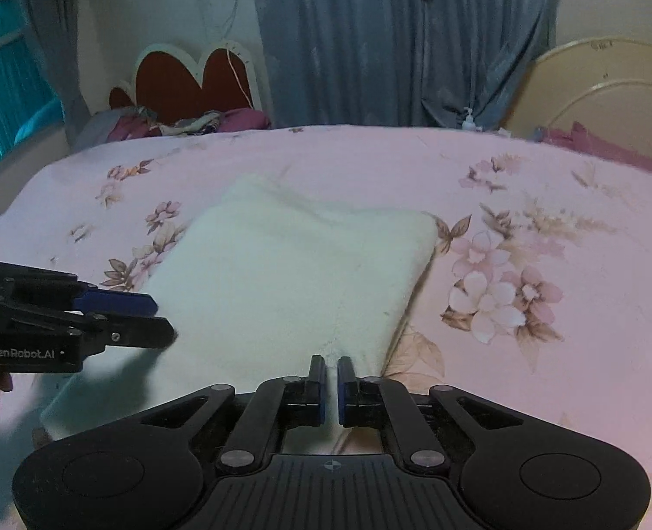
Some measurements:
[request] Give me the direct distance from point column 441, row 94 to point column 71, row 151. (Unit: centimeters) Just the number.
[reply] 223.0
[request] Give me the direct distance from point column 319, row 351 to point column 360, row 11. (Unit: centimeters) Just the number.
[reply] 149.7
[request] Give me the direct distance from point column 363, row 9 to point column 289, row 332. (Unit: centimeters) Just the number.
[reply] 148.6
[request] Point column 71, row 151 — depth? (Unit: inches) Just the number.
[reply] 61.8
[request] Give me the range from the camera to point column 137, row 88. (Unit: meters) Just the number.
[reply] 1.712
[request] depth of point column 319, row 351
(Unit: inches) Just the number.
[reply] 5.9
